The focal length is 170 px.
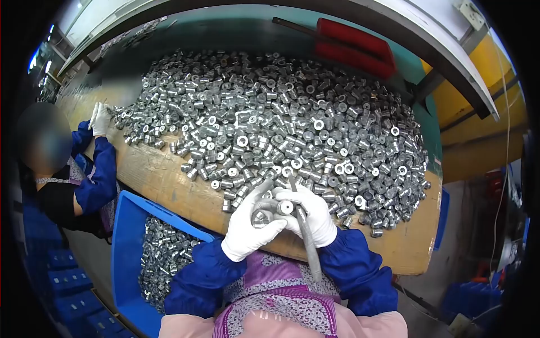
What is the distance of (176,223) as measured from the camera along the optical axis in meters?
0.364

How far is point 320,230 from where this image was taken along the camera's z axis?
0.269m

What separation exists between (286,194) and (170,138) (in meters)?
0.366

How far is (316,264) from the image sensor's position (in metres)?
0.242

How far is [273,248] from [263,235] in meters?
0.134

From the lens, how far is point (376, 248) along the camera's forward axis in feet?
1.170

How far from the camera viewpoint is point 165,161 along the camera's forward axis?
40.5 cm

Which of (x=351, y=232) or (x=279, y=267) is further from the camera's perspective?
(x=279, y=267)

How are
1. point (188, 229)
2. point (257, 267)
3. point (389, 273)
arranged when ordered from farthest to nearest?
1. point (257, 267)
2. point (188, 229)
3. point (389, 273)

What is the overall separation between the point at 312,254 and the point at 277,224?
0.075 m

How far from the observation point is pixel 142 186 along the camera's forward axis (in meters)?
0.394

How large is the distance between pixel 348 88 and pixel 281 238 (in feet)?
1.375

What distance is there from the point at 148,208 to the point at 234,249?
0.288 meters

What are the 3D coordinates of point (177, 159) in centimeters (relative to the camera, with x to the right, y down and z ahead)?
(-25.0, -3.8, 40.5)

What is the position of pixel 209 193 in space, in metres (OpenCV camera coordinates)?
(-0.145, 0.044, 0.384)

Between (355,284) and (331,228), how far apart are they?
0.474 feet

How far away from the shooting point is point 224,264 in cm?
26.8

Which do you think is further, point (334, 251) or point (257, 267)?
point (257, 267)

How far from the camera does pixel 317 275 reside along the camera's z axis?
234mm

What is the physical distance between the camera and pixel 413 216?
1.146 ft

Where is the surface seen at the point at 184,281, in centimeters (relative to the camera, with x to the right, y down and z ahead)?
(-17.2, 21.1, 25.7)

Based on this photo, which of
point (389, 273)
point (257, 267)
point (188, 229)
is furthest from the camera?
point (257, 267)

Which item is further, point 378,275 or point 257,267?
point 257,267
